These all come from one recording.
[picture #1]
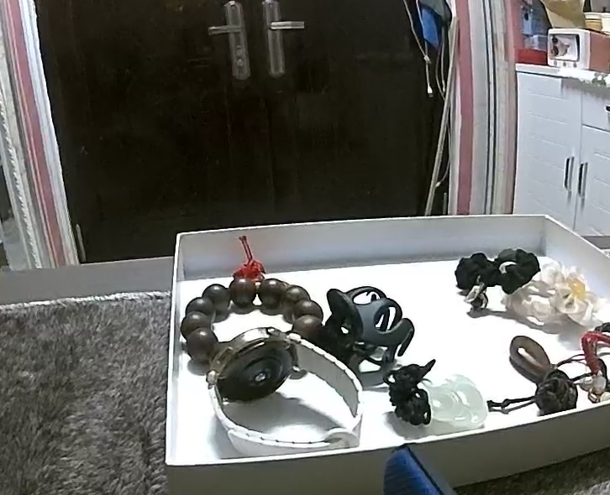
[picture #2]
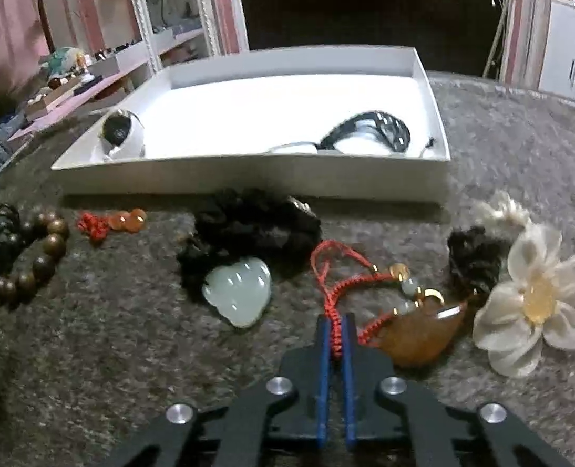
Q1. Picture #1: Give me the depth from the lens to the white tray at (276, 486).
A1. 0.2 metres

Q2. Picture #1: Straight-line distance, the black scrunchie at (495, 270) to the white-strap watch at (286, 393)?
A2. 0.2 metres

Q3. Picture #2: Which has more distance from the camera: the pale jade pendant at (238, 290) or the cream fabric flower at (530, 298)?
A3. the pale jade pendant

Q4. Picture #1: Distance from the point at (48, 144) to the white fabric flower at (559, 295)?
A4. 1.7 metres

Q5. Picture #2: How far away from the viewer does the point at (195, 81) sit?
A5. 0.4 metres

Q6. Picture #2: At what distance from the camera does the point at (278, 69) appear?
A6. 0.4 metres

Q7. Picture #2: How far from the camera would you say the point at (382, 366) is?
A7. 0.1 metres

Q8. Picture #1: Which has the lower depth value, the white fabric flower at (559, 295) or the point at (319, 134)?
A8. the white fabric flower at (559, 295)

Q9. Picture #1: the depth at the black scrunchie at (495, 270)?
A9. 0.4 metres

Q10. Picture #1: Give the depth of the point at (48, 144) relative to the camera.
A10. 1.6 metres

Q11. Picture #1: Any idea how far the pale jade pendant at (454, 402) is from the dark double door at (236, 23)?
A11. 1.7 metres

